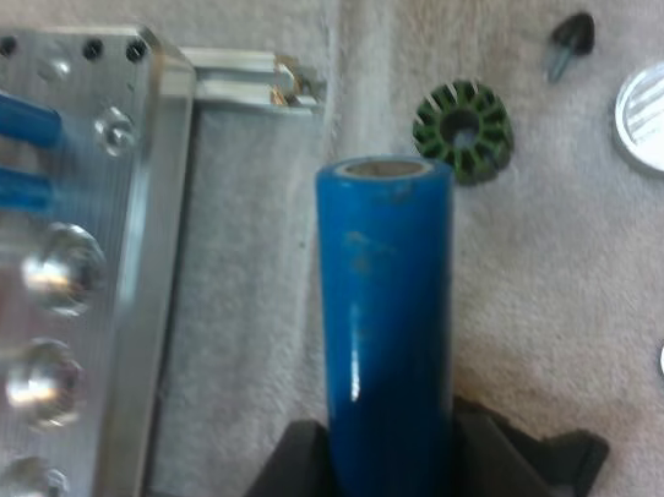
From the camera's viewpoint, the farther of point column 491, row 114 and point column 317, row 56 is point column 317, row 56.
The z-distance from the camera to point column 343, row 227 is 80 mm.
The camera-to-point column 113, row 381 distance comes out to 333 mm.
